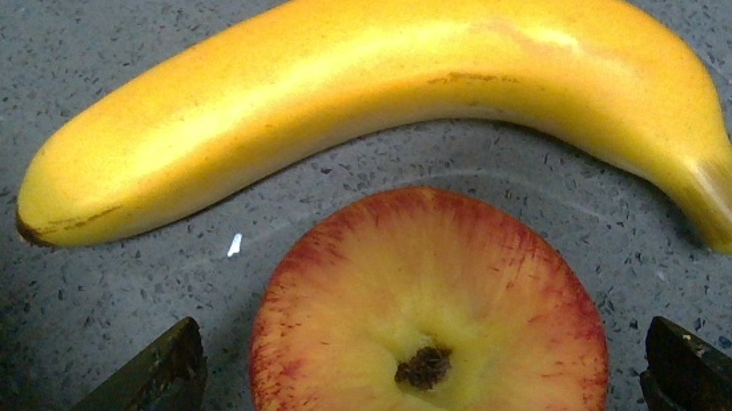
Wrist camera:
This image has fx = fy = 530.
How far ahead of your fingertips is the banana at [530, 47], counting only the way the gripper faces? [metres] 0.053
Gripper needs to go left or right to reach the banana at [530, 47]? right
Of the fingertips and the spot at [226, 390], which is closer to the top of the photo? the fingertips
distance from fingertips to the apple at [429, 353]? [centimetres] 1.7
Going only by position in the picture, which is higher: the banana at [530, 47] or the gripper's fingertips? the banana at [530, 47]
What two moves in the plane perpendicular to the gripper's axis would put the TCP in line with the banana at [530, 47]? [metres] right by 0.031 / up by 0.041
